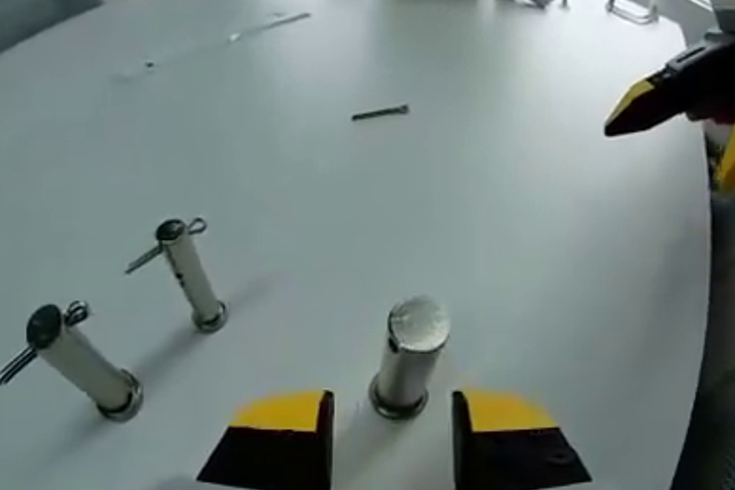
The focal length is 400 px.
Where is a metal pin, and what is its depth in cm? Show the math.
Pixel: (420, 328)
Endpoints: (384, 351), (434, 364)
Span in pixels = sqrt((434 - 384)^2 + (364 - 351)^2) = 52 px
Physical span ≈ 1.7 cm
Distance from the camera = focal length * physical span / span in pixels = 400 * 1.7 / 52 = 13.1 cm
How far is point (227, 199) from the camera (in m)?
0.242
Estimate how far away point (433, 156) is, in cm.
29.3
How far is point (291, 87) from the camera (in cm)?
35.6
